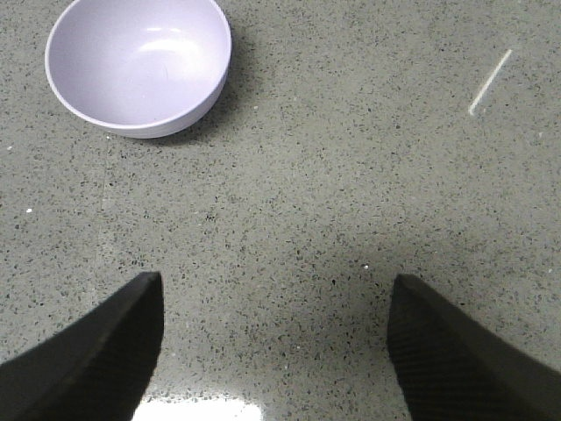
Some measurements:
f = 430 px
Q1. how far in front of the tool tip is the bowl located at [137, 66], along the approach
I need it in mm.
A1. 284 millimetres

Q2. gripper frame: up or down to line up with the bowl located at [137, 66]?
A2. up

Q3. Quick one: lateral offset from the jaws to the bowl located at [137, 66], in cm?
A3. left: 11.7 centimetres

